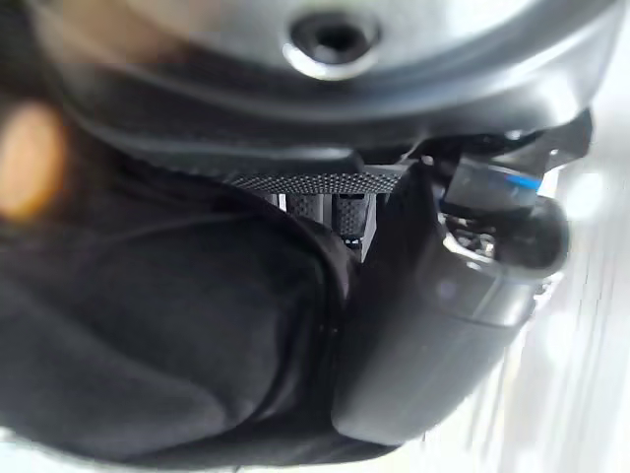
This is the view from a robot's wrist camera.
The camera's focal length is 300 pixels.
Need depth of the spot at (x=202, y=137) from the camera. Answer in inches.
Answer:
2.4in
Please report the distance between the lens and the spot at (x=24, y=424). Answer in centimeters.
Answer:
7.8cm
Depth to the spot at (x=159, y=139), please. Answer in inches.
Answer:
2.4in
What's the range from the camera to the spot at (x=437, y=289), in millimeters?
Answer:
57mm
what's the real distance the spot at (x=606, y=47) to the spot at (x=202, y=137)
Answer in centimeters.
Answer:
7.0cm
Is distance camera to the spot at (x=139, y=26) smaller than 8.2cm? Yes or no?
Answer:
yes
